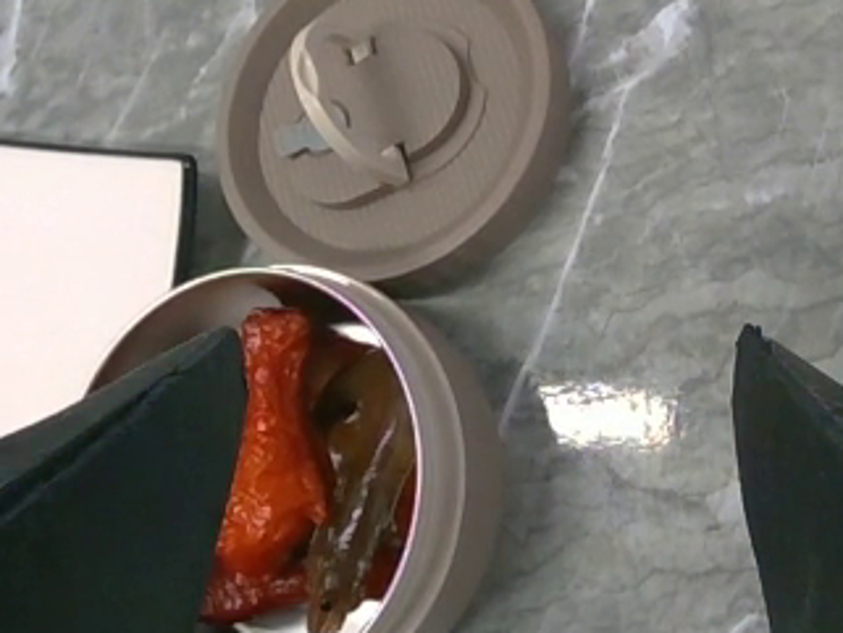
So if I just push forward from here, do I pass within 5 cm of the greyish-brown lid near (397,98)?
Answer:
No
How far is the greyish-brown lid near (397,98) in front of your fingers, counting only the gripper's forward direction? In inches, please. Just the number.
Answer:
6.0
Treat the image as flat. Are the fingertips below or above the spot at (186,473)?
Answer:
Above
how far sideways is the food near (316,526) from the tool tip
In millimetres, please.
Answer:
left by 47
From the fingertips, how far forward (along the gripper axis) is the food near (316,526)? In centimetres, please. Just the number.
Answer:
2.9
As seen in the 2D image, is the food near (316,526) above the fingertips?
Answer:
No
